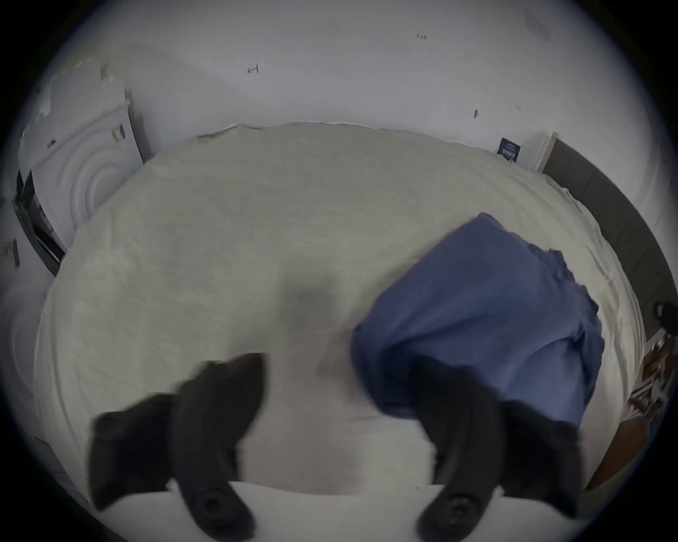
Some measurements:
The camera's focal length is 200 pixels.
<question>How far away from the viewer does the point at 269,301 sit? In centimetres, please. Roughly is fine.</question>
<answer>16 cm.</answer>
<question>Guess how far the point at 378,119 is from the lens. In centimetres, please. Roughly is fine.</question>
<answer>The depth is 67 cm.</answer>
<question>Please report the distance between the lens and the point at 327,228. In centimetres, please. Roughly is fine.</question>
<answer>Somewhere near 22 cm.</answer>
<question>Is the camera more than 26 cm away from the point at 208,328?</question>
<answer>No.</answer>
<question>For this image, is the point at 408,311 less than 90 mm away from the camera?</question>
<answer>No.</answer>
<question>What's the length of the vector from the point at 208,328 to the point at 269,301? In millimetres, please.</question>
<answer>Best guess: 59 mm.</answer>
